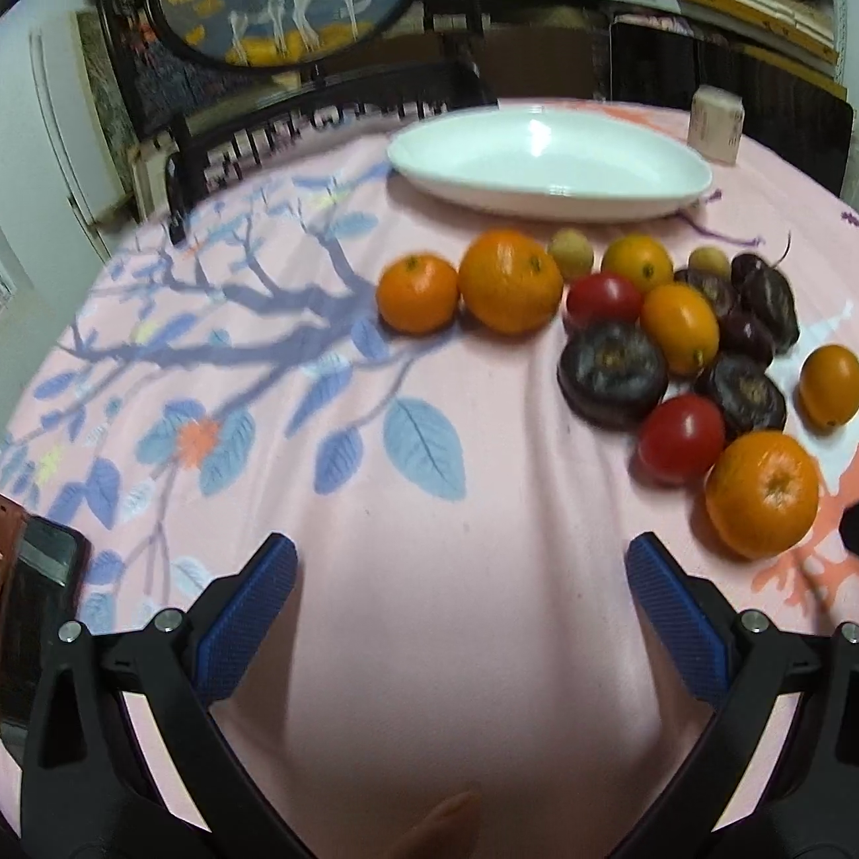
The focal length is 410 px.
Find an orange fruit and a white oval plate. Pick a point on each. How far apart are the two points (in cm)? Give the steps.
Orange fruit: pixel (509, 279), depth ~ 15.1 cm
White oval plate: pixel (527, 162), depth ~ 29.1 cm
Offset in the image plane ~ 16.6 cm
Depth offset = 29.1 - 15.1 = 14.0 cm
Straight-line distance = sqrt(offset in the image plane**2 + depth offset**2) = sqrt(16.6**2 + 14.0**2) = 21.7 cm
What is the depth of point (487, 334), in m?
0.174
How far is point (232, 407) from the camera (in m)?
0.163
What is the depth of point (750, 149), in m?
0.372
